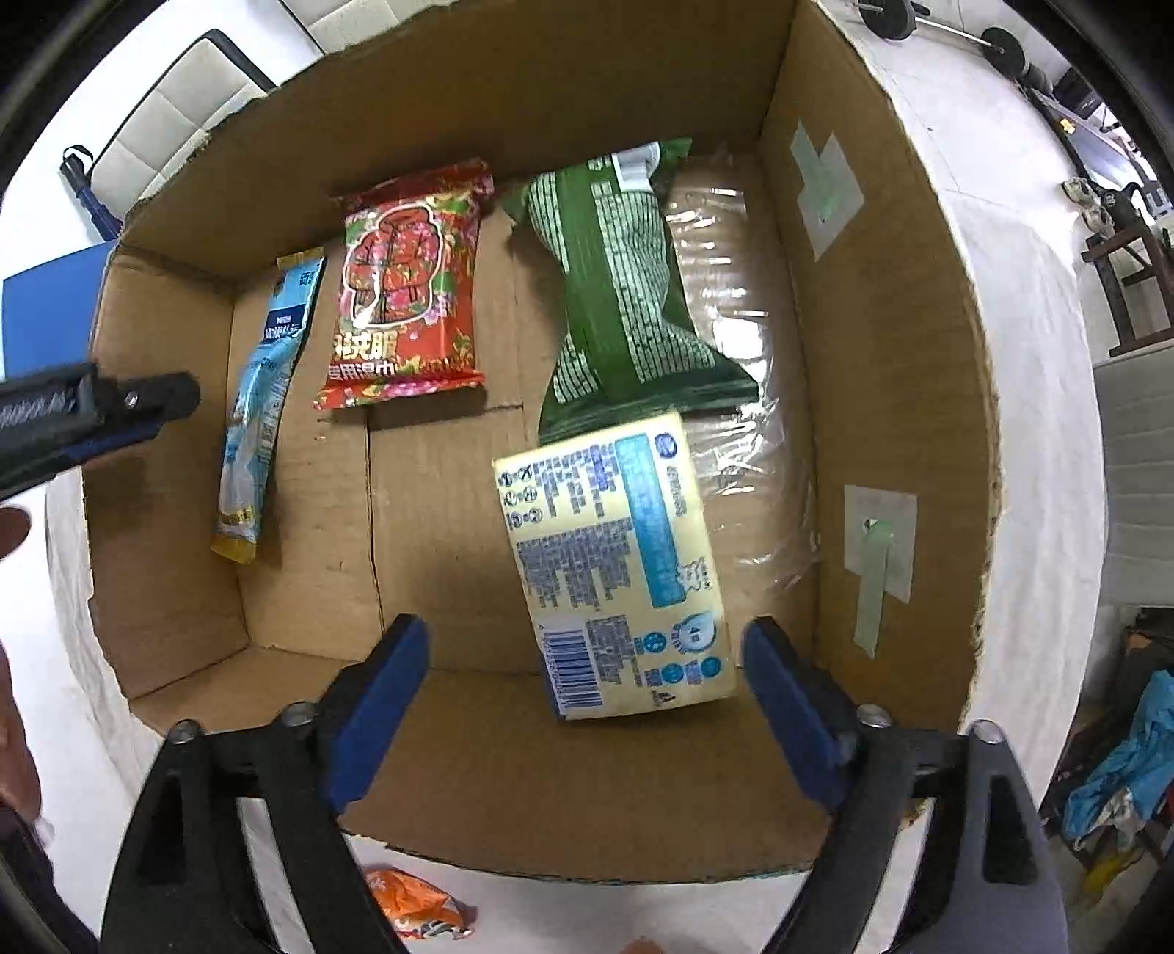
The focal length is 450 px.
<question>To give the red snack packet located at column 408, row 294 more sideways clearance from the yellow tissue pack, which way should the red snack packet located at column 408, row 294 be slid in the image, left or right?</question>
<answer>left</answer>
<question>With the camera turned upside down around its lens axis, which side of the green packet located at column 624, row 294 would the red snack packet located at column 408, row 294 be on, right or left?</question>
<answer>right</answer>
